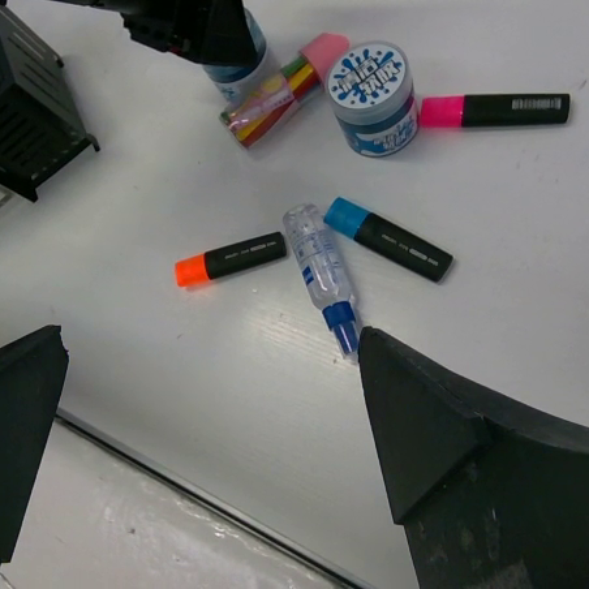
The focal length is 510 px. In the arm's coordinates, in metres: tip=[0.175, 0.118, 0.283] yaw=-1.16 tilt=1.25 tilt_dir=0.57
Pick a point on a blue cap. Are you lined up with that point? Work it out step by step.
Blue cap: at (344, 216)
Where the gripper would land if lowered straight down: (384, 410)
Gap right in the image ~ -0.014 m
Gap up in the image ~ 0.152 m
Image right, in the arm's axes = (cos(yaw), sin(yaw)) = (cos(-1.16), sin(-1.16)) = (0.399, -0.917)
Image up, in the arm's axes = (-sin(yaw), cos(yaw)) = (0.917, 0.399)
Move = gap right * image right + gap up * image up = -0.014 * (0.399, -0.917) + 0.152 * (0.917, 0.399) = (0.134, 0.073) m
Goal = tip + move = (0.175, 0.118) + (0.134, 0.073) = (0.309, 0.191) m
Length of the move = sqrt(0.134**2 + 0.073**2) = 0.153 m
Lined up (within 0.02 m)? 0.153 >= 0.02, so no
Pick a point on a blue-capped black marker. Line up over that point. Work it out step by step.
Blue-capped black marker: at (377, 233)
Where the gripper would land if lowered straight down: (384, 410)
Gap right in the image ~ 0.010 m
Gap up in the image ~ 0.133 m
Image right, in the arm's axes = (cos(yaw), sin(yaw)) = (cos(-1.16), sin(-1.16)) = (0.399, -0.917)
Image up, in the arm's axes = (-sin(yaw), cos(yaw)) = (0.917, 0.399)
Move = gap right * image right + gap up * image up = 0.010 * (0.399, -0.917) + 0.133 * (0.917, 0.399) = (0.126, 0.044) m
Goal = tip + move = (0.175, 0.118) + (0.126, 0.044) = (0.301, 0.162) m
Length of the move = sqrt(0.126**2 + 0.044**2) = 0.133 m
Lined up to begin with (within 0.02 m)? 0.133 >= 0.02, so no
